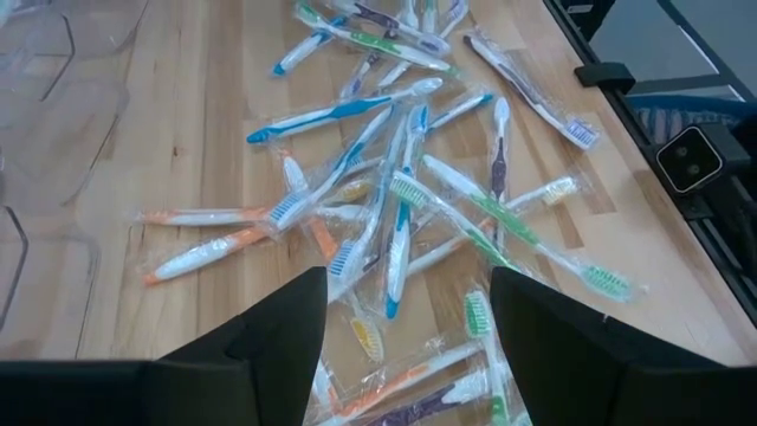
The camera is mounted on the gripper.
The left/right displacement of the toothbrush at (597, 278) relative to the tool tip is 0.135 m right.
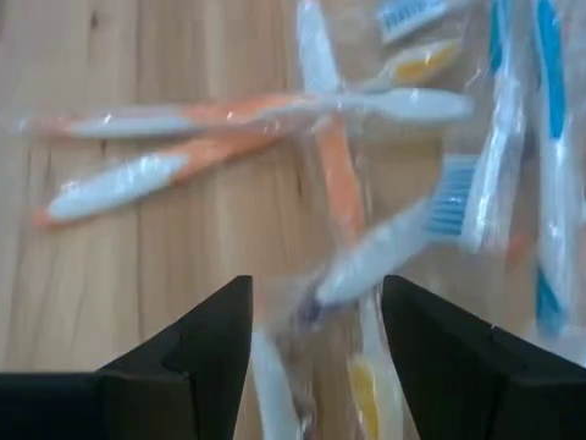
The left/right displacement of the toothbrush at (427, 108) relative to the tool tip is 0.039 m right.
